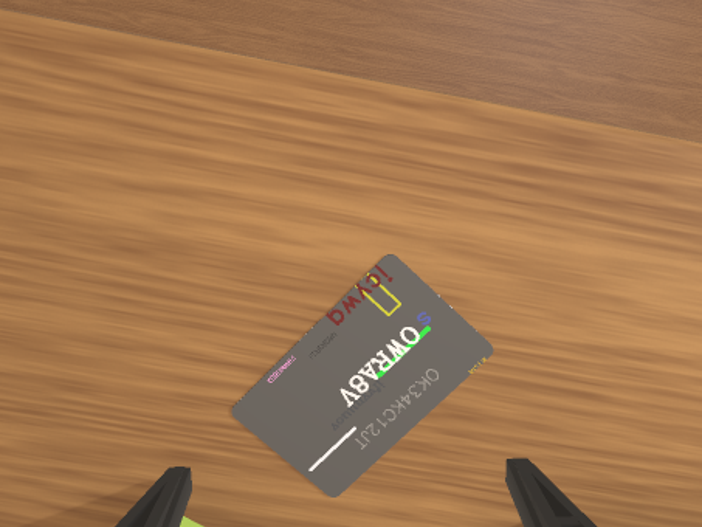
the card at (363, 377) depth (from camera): 0.251 metres
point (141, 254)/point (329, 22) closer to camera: point (141, 254)
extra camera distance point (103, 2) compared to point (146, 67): 0.855 metres
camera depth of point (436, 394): 0.253 metres
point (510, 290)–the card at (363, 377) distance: 0.062 metres
